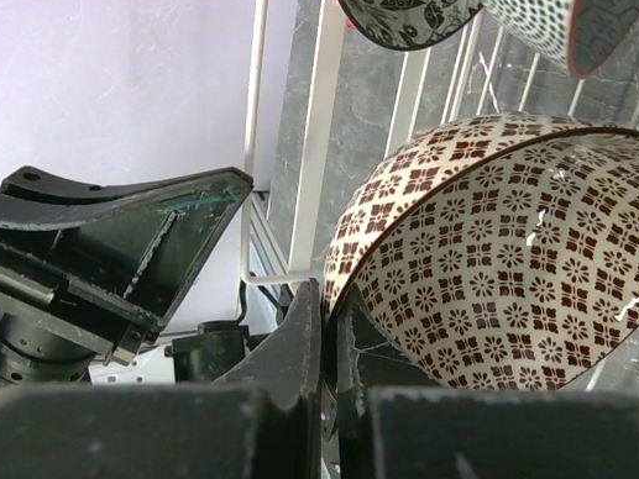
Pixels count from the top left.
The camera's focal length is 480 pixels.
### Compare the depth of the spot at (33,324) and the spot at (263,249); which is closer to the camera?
the spot at (33,324)

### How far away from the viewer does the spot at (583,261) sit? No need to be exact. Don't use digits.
one hundred sixty-six millimetres

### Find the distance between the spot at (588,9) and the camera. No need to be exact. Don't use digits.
one hundred forty-eight millimetres

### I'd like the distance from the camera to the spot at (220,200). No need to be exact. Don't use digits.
two hundred twenty-three millimetres

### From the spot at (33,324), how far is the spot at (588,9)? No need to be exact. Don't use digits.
two hundred sixty-five millimetres

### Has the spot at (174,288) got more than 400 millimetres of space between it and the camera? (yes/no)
no

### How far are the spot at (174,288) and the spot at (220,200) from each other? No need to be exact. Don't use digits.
fifty-three millimetres

